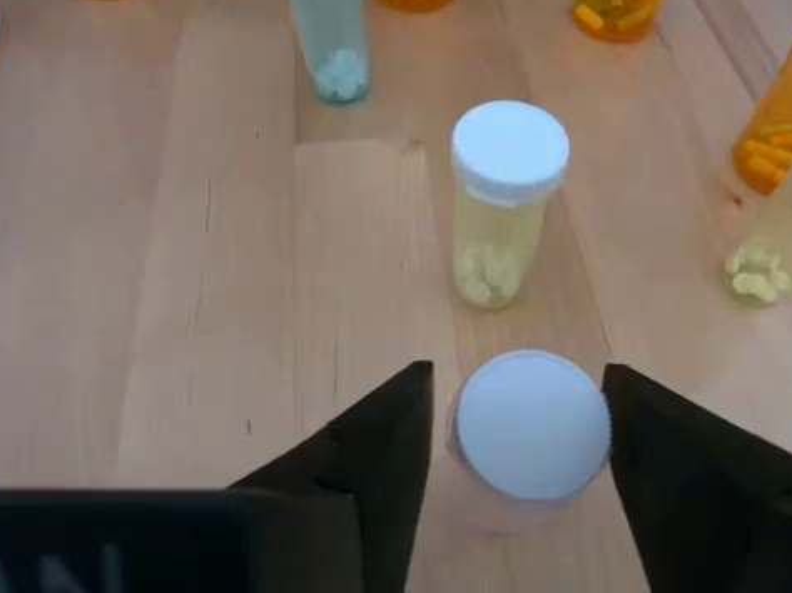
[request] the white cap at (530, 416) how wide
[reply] 27 mm.
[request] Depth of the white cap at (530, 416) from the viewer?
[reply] 93 mm.
